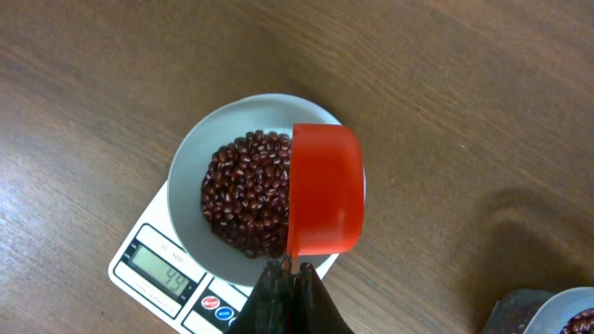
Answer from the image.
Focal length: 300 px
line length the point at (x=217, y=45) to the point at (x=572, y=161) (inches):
13.7
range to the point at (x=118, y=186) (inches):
10.8
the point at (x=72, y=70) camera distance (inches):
11.2
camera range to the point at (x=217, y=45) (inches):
11.3
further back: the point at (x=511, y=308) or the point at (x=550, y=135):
point at (x=550, y=135)
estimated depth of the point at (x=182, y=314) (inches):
9.9
